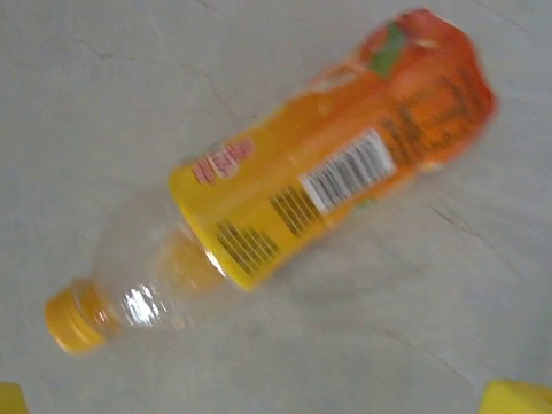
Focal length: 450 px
> How far does the camera sit from the surface at column 394, row 95? Reply in plain English.
Looks like 17 centimetres.
> How far would I have to move to get from the table near column 60, row 62 to the surface at column 522, row 16 in a straight line? Reply in plain English.
Looks like 25 centimetres.
> nearer the camera? the orange bottle near column 278, row 217 or the table near column 60, row 62
Reply in plain English.
That's the orange bottle.
> How much further from the camera does the surface at column 36, row 318 appear to be than the surface at column 294, row 178? Reply in plain English.
6 centimetres more distance.
> depth from camera for the surface at column 503, row 120
Reply in plain English.
23 centimetres from the camera.
> In the actual world, the orange bottle near column 278, row 217 is how far from the surface at column 394, row 95? Reply in plain English.
Around 6 centimetres.
> camera distance: the surface at column 506, row 377 less than the surface at column 522, row 16? (Y/N)
Y
